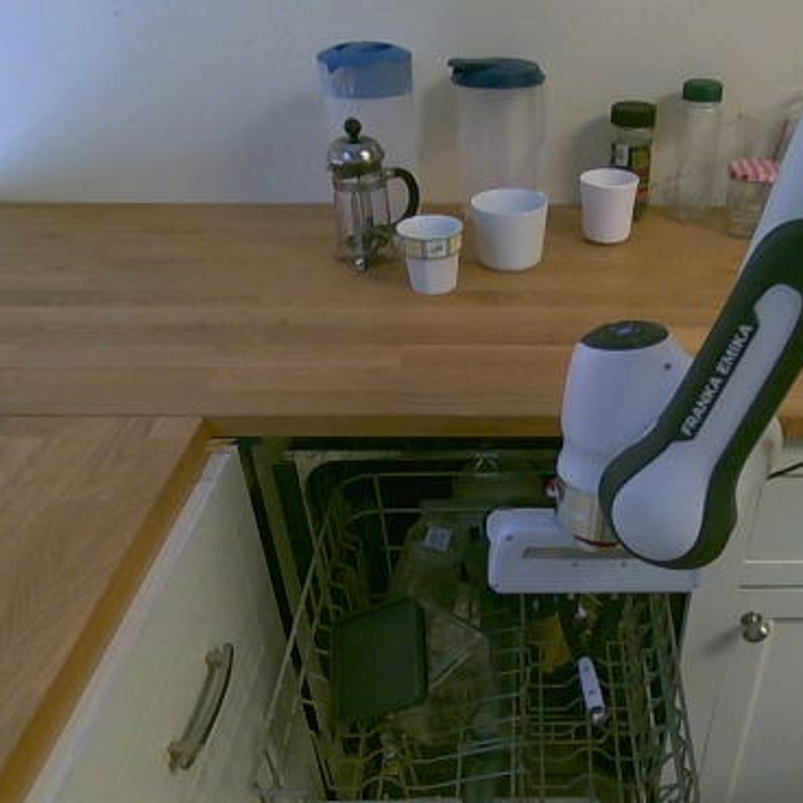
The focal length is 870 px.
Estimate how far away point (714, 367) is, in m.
0.551
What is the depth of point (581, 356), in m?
0.676
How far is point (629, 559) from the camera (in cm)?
78.8
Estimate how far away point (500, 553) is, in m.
0.777
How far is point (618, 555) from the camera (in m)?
0.787
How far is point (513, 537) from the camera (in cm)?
76.8
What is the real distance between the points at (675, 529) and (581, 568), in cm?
20.7
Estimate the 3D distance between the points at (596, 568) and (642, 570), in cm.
4.2
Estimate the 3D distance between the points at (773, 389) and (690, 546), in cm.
12.3
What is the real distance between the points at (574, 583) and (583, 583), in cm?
0.8
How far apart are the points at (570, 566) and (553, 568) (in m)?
0.016
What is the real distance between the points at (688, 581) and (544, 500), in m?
0.157
